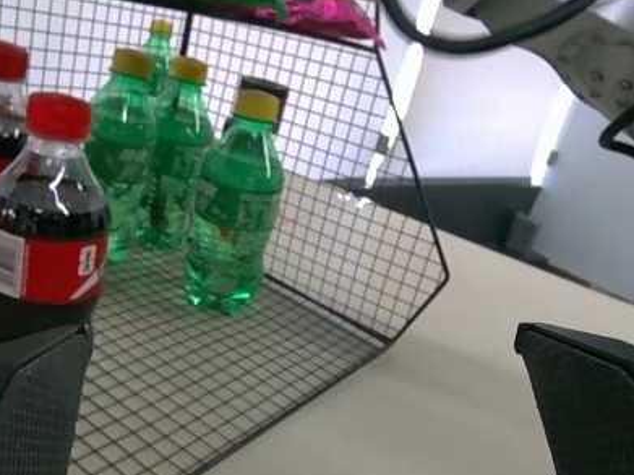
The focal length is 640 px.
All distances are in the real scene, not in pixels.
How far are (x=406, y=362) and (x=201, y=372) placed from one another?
16.5 cm

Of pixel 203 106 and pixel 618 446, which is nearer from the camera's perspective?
pixel 618 446

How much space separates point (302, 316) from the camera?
49.4cm

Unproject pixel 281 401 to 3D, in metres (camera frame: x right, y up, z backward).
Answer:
(-0.022, -0.100, -0.379)

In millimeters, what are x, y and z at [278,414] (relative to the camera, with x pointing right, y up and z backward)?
(-23, -104, -366)

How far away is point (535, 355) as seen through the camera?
10.1 centimetres

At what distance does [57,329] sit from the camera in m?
0.090

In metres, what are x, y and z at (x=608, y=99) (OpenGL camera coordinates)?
(0.130, 0.061, -0.305)

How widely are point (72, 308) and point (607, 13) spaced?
10.60 inches

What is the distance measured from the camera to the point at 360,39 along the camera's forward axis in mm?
424

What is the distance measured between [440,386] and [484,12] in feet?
0.852

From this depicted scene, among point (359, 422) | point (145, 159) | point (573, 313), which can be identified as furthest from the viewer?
point (573, 313)

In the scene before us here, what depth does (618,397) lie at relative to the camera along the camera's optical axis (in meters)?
0.079

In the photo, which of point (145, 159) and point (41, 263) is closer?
point (41, 263)

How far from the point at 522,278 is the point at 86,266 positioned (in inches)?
22.79

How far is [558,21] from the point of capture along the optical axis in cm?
26.2

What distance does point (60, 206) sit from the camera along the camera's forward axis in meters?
0.281

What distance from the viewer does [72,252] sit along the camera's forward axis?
0.285 meters

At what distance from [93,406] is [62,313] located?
6.2 cm

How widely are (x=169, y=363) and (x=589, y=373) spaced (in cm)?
32.4

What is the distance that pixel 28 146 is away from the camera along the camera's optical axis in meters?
0.281

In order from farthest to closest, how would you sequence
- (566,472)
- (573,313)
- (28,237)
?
(573,313)
(28,237)
(566,472)

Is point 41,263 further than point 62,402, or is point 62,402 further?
point 41,263
